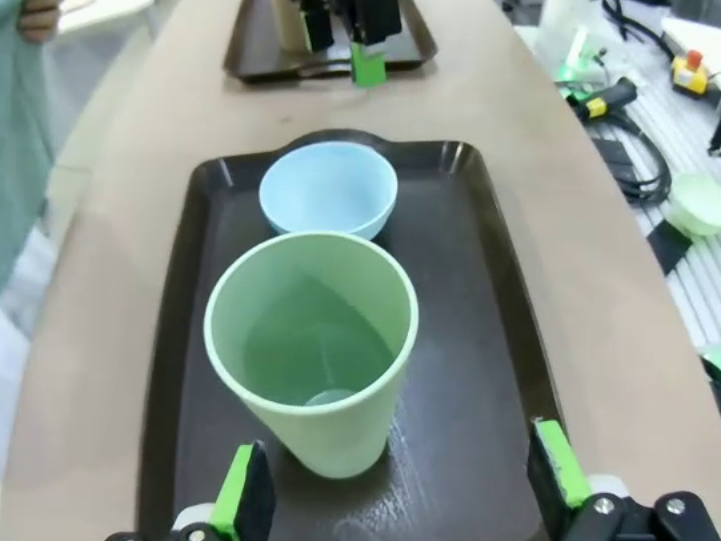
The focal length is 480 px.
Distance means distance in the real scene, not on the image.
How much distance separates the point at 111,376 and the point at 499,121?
19.14 inches

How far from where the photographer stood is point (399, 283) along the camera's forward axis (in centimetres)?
20.5

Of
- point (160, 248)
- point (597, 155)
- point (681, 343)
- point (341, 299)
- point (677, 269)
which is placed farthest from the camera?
point (677, 269)

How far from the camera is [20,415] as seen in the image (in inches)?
13.06

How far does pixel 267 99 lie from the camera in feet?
1.89

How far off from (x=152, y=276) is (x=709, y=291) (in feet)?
2.26

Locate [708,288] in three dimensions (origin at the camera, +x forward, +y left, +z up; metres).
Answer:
(0.554, -0.486, -0.024)

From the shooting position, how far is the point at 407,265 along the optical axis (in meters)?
0.41

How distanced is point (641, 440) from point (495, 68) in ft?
1.67

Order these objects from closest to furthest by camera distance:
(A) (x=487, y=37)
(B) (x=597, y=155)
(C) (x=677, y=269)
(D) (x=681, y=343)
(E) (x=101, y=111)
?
(D) (x=681, y=343) → (B) (x=597, y=155) → (C) (x=677, y=269) → (A) (x=487, y=37) → (E) (x=101, y=111)

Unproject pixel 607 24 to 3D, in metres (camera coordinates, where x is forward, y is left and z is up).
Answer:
(0.810, -0.502, 0.503)

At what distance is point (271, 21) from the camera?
0.71 meters

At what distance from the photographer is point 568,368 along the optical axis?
0.35m

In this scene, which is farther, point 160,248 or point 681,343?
point 160,248

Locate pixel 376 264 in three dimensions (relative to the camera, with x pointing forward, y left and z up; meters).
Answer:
(0.214, -0.007, 0.003)

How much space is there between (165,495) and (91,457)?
7.7 cm

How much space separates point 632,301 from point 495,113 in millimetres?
281

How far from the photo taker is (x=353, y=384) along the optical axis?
0.32 m

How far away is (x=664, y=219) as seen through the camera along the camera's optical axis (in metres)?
0.62

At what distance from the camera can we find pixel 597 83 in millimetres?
831

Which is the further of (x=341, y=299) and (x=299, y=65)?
(x=299, y=65)

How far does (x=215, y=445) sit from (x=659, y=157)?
79.3cm

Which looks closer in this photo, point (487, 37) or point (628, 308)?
point (628, 308)
